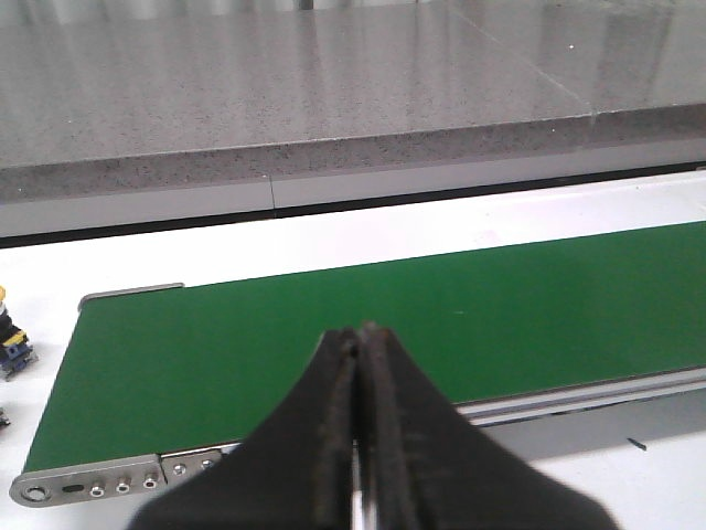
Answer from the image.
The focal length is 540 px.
1. Which sits further from the lens, the spot at pixel (x=346, y=472) or the spot at pixel (x=595, y=362)?
The spot at pixel (x=595, y=362), I'd say.
2. Which sits further from the lens, the spot at pixel (x=378, y=377) or the spot at pixel (x=410, y=324)?
The spot at pixel (x=410, y=324), I'd say.
3. Which sits further from the lens, the spot at pixel (x=85, y=287) or the spot at pixel (x=399, y=83)?
The spot at pixel (x=399, y=83), I'd say.
